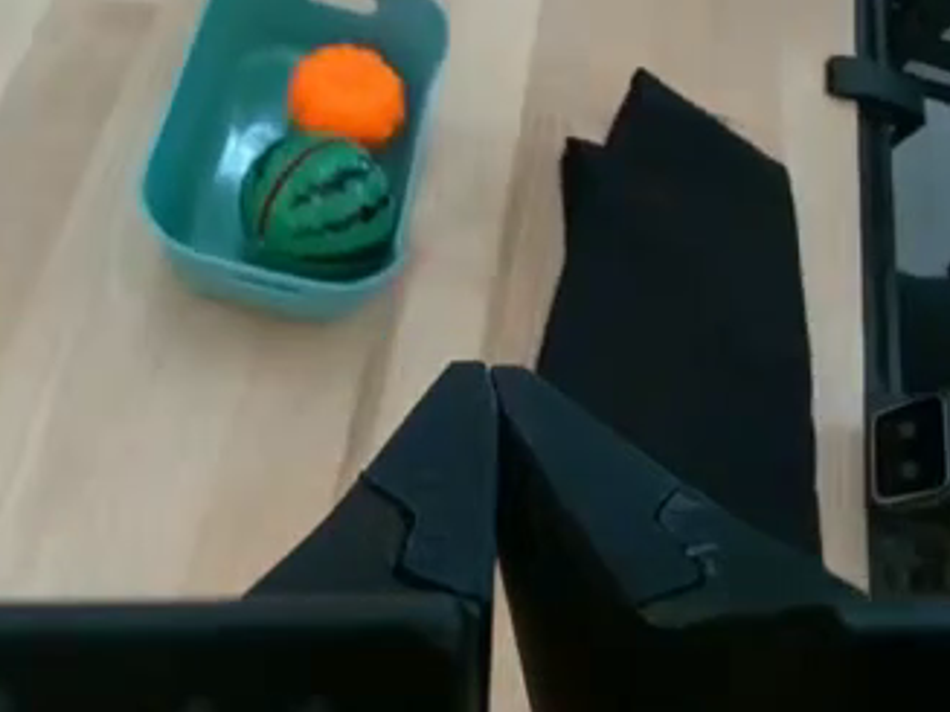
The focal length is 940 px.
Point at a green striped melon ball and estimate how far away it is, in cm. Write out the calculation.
Location: (318, 187)
Opposite edges: (242, 204), (396, 204)
Apparent size = 396 - 242 = 154 px
Actual size ≈ 6.1 cm
Depth = focal length × actual size / apparent size = 940 × 6.1 / 154 = 37.2 cm
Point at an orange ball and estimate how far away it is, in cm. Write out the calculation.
Location: (350, 85)
Opposite edges: (291, 77), (404, 106)
Apparent size = √((404 - 291)² + (106 - 77)²) = 117 px
Actual size ≈ 5.1 cm
Depth = focal length × actual size / apparent size = 940 × 5.1 / 117 = 41.0 cm
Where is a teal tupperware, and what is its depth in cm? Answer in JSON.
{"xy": [297, 4], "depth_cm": 43.9}
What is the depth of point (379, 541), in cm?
6.6
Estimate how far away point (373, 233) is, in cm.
37.5
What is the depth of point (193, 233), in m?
0.412
